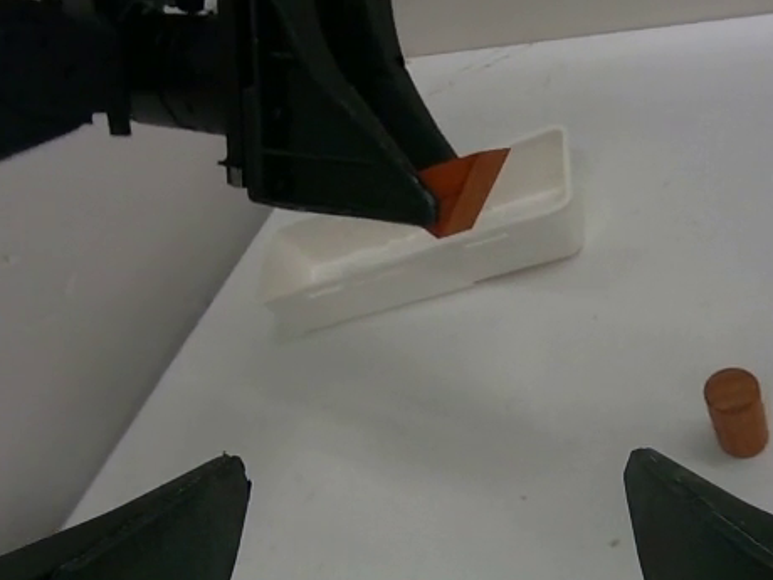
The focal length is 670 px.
Need to move the gripper toward the small orange-brown cylinder — which way sideways should it go?
(A) right
(B) left
A
To reach the small orange-brown cylinder, does the orange-brown wood block at (461, 182) need to go left or right, judging by the image?
(A) right
(B) left
A
Does the gripper overshoot the orange-brown wood block at (461, 182) with its fingertips when it advances 68mm in its pointing direction?
(A) No
(B) Yes
A
To head to the small orange-brown cylinder, should the orange-brown wood block at (461, 182) move down or up in the image?
(A) up
(B) down
B
